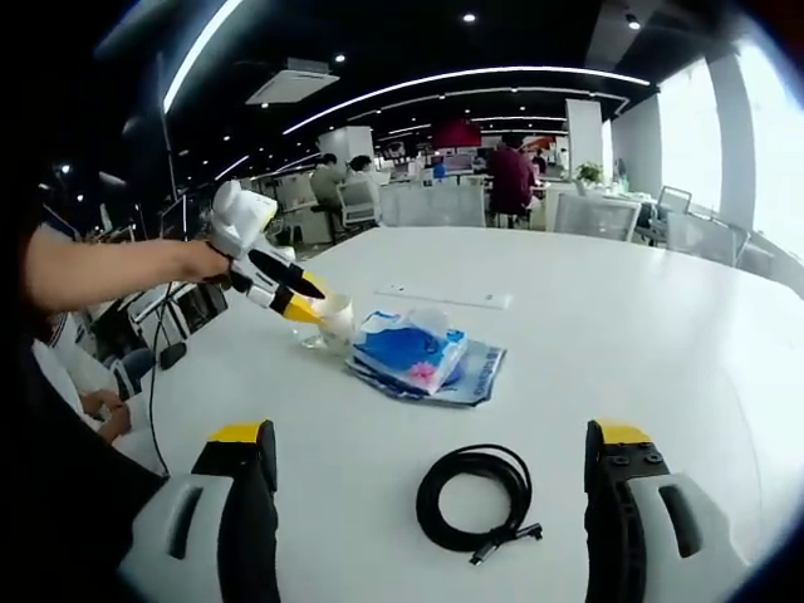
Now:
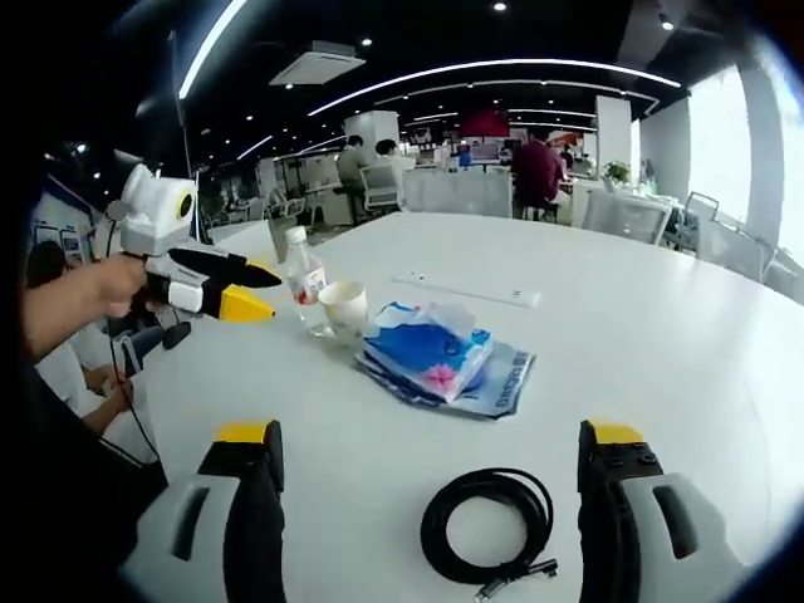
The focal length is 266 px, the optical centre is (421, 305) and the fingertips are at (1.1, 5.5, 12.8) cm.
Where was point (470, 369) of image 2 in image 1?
[448, 364]
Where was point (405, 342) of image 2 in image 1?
[389, 345]
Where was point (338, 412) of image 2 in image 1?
[333, 411]
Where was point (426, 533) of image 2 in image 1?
[421, 507]
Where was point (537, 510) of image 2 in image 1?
[516, 480]
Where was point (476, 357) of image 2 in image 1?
[452, 353]
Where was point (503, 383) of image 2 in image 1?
[478, 375]
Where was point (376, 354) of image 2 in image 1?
[364, 358]
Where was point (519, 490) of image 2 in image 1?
[499, 464]
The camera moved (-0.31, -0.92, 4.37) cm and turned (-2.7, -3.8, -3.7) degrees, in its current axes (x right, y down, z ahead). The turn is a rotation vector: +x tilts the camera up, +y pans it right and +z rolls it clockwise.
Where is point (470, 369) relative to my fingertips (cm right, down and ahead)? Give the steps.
Match in image 1: (448, 364)
Lens distortion: too large to triangulate
Depth ≈ 28.2 cm
Right of the camera ≈ 5.3 cm
Down from the camera ≈ 7.0 cm
Offset = (right, down, depth) - fingertips = (5.3, 7.0, 28.2) - (1.1, 5.5, 12.8) = (4.2, 1.5, 15.4) cm
Would closing now pinch that exact spot? no
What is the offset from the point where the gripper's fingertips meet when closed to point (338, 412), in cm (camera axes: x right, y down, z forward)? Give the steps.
Match in image 1: (333, 411)
Lens distortion: small
Corrected for the turn = (333, 411) rotated by (2.7, 3.8, 3.7) degrees = (347, 390)
Shift in y = 390 - 412 = -22 px
Pixels from centre = 390 - 305 = 85 px
Depth = (focal length · move down - pixels from centre · move ahead) / shift = (266 · (-0.92) - 85 · 4.37) / (-22) = (-244.72 - 371.45) / (-22) = -616.17 / (-22) = 28.0 cm
Right of the camera ≈ -9.7 cm
Down from the camera ≈ 12.4 cm
Offset = (right, down, depth) - fingertips = (-9.7, 12.4, 28.0) - (1.1, 5.5, 12.8) = (-10.8, 6.9, 15.2) cm
Would closing now pinch that exact spot? no
